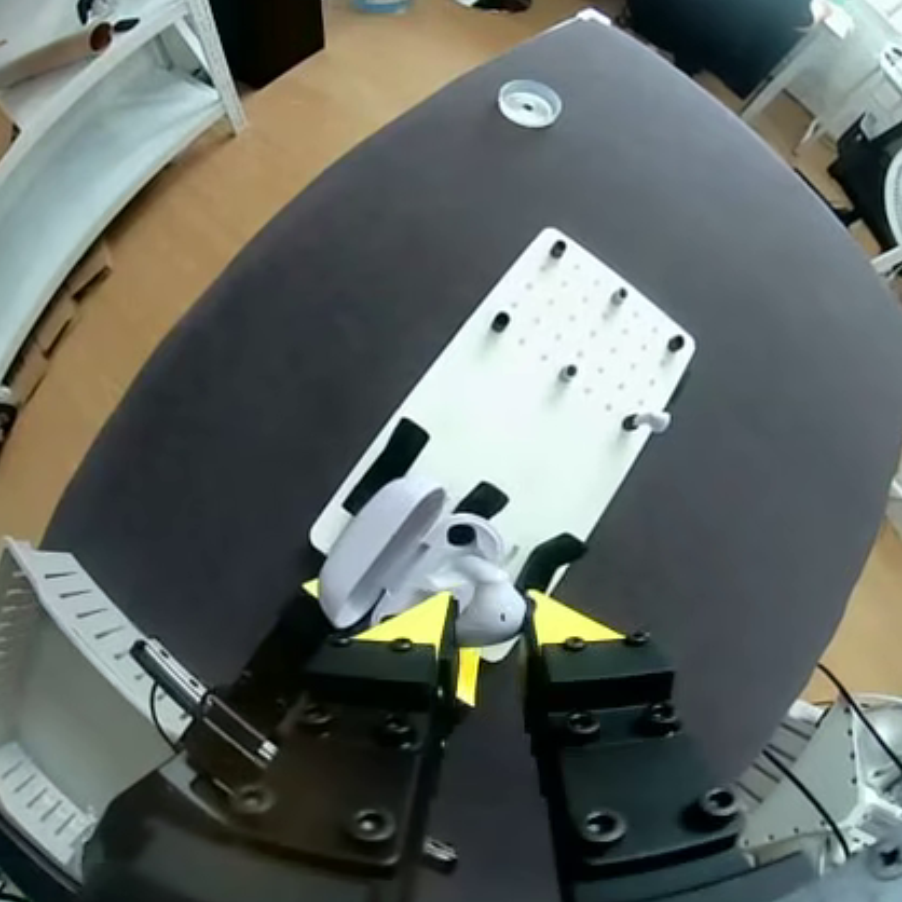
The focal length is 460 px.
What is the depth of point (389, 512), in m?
0.12
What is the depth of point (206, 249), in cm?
98.9
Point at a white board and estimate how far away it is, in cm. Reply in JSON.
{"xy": [523, 428], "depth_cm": 31.5}
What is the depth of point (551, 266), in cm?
33.6
